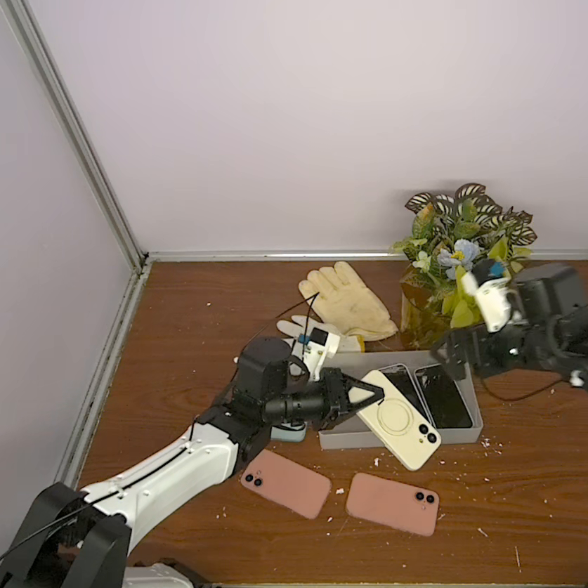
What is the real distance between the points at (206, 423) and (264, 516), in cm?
31.9
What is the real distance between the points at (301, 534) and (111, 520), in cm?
45.8
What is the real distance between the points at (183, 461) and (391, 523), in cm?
42.4
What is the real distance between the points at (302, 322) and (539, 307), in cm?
62.2
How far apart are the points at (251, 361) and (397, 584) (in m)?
0.44
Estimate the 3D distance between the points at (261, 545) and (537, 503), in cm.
46.8
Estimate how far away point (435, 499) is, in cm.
86.1
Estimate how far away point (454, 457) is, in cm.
91.6
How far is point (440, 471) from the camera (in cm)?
90.3
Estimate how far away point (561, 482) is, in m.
0.89
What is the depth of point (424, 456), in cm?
75.0
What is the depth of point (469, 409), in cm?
95.4
